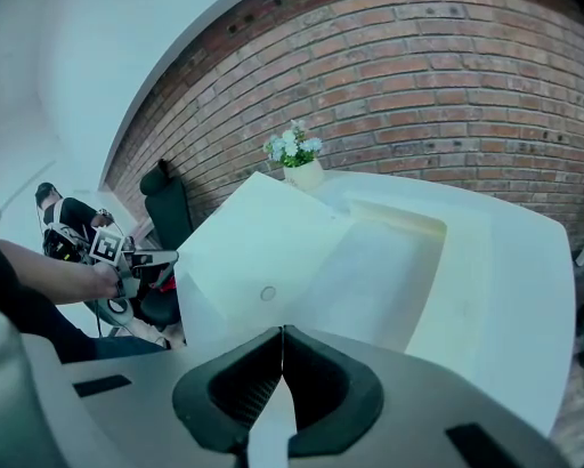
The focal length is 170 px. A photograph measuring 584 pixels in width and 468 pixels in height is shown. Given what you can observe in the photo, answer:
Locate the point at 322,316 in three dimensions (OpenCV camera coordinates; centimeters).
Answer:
(4.3, 11.6, 22.7)

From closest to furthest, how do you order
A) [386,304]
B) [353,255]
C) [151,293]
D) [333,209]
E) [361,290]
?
[386,304]
[361,290]
[353,255]
[333,209]
[151,293]

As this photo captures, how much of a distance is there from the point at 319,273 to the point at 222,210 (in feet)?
0.951

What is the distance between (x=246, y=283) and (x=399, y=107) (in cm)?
72.5

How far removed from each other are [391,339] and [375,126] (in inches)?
26.42

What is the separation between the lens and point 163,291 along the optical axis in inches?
37.86

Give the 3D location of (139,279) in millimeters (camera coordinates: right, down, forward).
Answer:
(-347, 100, 307)

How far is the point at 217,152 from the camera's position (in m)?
0.830

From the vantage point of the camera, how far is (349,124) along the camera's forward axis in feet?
1.908

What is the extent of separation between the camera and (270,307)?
0.266 meters

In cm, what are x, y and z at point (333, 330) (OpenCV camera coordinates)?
(5.6, 12.6, 20.7)

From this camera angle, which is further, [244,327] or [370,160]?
[370,160]

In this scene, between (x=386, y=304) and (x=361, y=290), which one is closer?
(x=386, y=304)

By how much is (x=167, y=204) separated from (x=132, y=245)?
826 millimetres

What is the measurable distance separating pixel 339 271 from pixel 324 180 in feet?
1.135

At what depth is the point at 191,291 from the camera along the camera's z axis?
0.370m

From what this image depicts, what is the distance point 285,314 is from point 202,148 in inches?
37.89

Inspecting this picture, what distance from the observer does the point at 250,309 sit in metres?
0.275

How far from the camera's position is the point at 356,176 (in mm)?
490

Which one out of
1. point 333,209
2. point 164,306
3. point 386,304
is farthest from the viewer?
point 164,306

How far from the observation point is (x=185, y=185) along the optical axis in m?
1.071

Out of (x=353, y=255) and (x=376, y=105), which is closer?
(x=353, y=255)

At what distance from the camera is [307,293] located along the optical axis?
263mm
